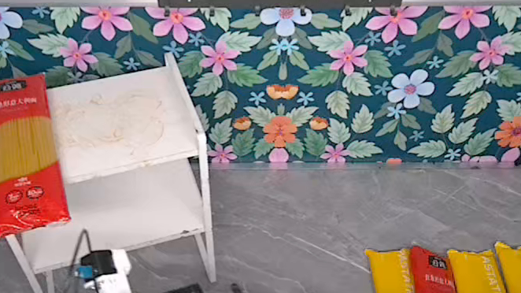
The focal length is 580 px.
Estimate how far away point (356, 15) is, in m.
1.000
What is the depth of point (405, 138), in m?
1.217
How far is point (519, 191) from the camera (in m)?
1.194
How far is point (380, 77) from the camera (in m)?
1.102
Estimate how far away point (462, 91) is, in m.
1.123
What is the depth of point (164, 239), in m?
0.920
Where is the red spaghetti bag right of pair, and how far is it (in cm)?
(27, 182), 72.1 cm
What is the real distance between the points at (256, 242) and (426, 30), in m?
0.493
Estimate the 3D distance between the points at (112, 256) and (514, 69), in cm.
84.4
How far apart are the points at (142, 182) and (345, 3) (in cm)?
45.4
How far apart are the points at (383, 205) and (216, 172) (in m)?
0.357
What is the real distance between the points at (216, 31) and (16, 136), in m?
0.425
